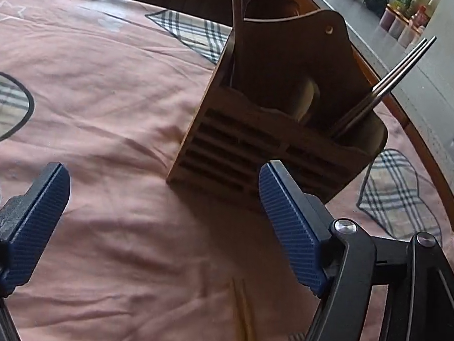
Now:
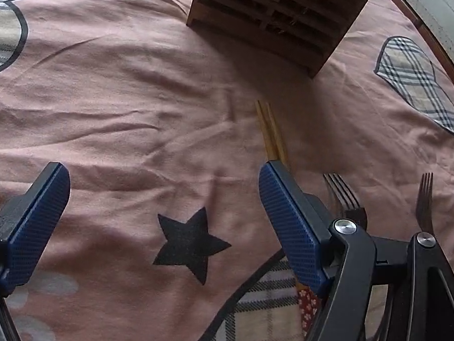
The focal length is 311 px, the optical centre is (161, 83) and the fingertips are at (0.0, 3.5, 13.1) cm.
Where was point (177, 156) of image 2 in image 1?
[149, 339]
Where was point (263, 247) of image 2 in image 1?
out of view
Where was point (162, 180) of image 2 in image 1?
out of view
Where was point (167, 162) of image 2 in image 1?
out of view
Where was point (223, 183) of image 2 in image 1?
out of view
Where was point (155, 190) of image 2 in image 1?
out of view
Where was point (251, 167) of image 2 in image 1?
out of view
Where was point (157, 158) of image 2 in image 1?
out of view
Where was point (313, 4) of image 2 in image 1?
[302, 177]
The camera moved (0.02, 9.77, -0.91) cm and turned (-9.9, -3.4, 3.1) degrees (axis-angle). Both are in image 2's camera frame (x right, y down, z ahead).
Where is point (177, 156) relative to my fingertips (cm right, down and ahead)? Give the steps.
Match in image 1: (149, 339)
Lens distortion: too large to triangulate
Estimated depth ~ 19.4 cm
Right of the camera = (x - centre x) * depth / focal length = (177 - 161) * 19.4 / 311 = 1.0 cm
Down from the camera = (y - centre y) * depth / focal length = (156 - 83) * 19.4 / 311 = 4.6 cm
From the fingertips = (right, down, depth) - fingertips = (1.0, 4.6, 19.4) - (0.0, 3.5, 13.1) = (1.0, 1.1, 6.3) cm
Between the fingers? no
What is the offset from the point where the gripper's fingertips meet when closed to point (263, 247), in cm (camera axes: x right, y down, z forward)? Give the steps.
Match in image 1: out of view, so can't triangulate
Estimated depth ~ 16.3 cm
Right of the camera ~ 6.3 cm
Down from the camera ~ 10.0 cm
From the fingertips = (right, down, depth) - fingertips = (6.3, 10.0, 16.3) - (0.0, 3.5, 13.1) = (6.3, 6.5, 3.2) cm
Between the fingers? no
